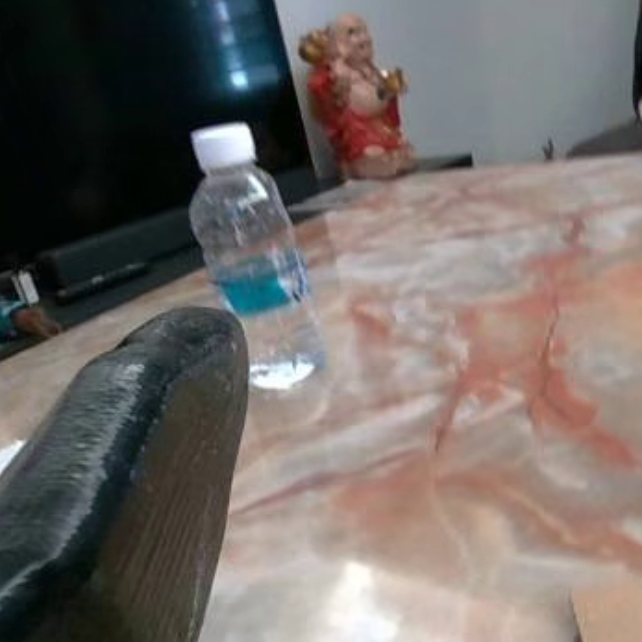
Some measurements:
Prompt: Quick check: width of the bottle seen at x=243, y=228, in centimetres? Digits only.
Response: 4.7

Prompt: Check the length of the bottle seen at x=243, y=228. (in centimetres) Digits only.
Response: 14.0

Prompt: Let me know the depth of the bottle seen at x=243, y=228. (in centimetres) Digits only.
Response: 38.6

